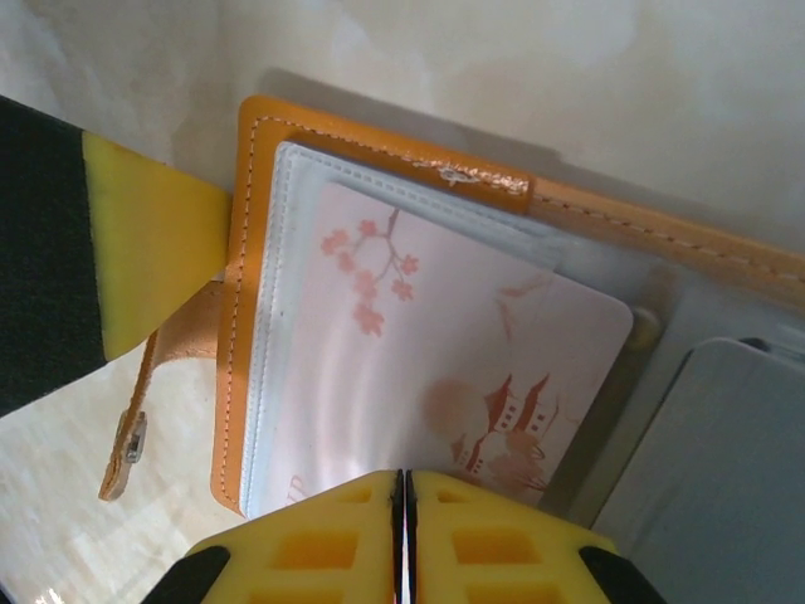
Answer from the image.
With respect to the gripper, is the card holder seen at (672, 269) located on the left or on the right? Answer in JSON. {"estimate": "right"}
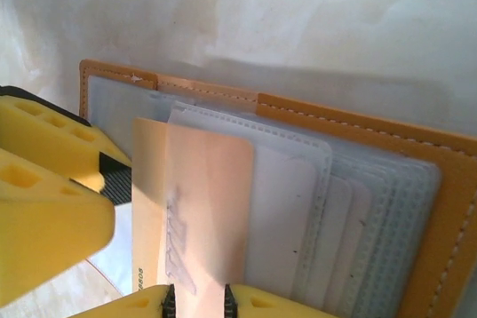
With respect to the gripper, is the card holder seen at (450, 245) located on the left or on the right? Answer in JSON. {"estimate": "right"}
